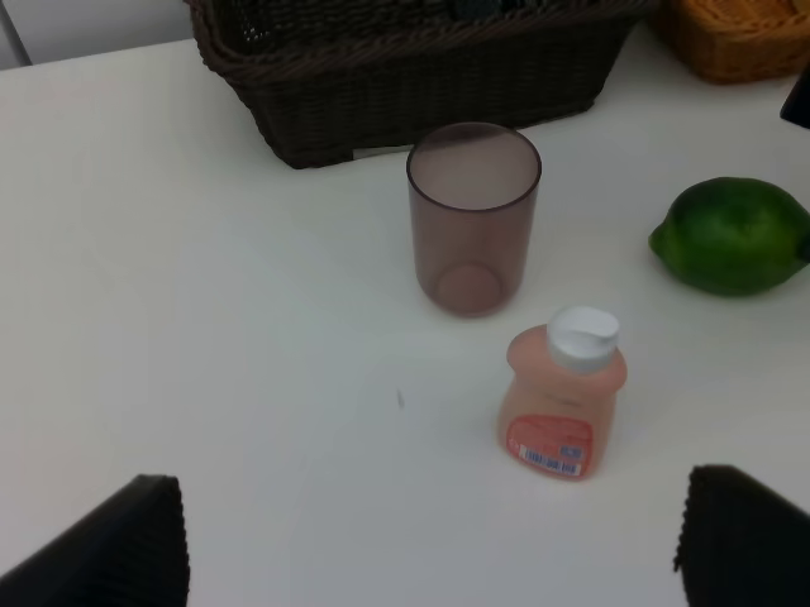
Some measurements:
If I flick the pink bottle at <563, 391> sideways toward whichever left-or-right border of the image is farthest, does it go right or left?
left

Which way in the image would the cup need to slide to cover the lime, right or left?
right

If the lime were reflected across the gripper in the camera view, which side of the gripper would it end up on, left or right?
left

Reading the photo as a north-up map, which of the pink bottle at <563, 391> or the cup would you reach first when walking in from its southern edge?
the pink bottle

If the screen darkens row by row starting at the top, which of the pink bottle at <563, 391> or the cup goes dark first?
the cup

